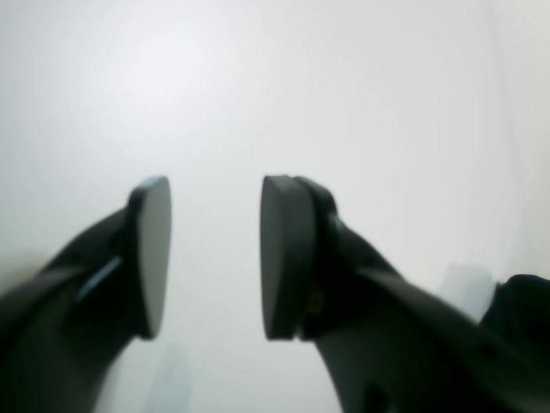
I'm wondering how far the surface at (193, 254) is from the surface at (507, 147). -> Roughly 11.8 inches.
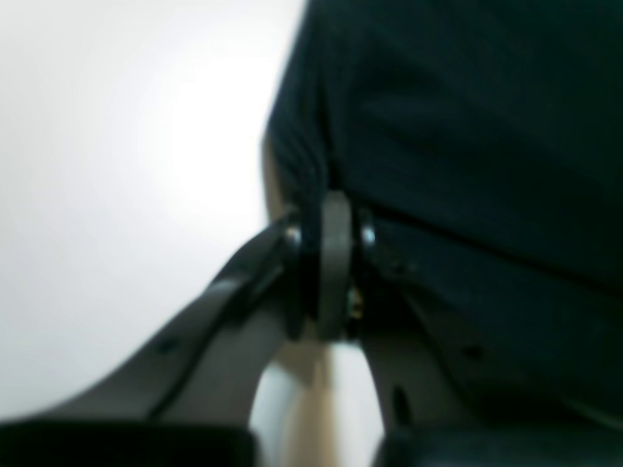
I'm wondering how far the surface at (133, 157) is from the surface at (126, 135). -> Roughly 0.4 inches.
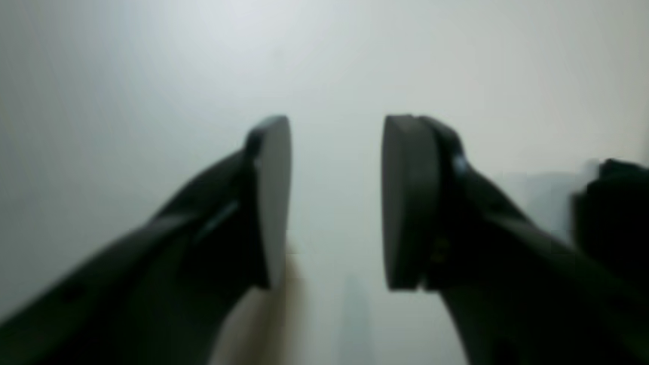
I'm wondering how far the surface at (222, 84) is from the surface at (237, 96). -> Roughly 0.3 inches.
